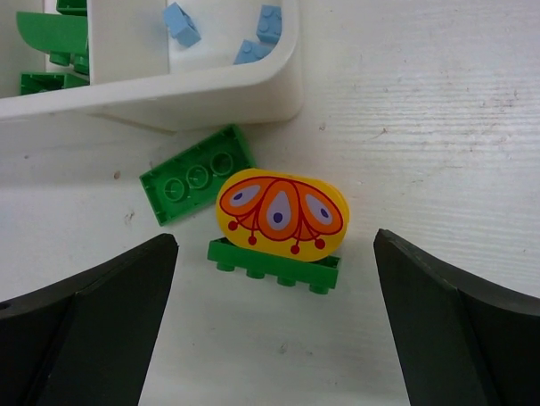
From which side should air be blown at the light blue lego @ 179,22 to move it away from the photo's middle, right or left? right
Swinging the camera to the left, is the light blue lego @ 179,22 lost from view earlier or later than the middle of the current shot? later
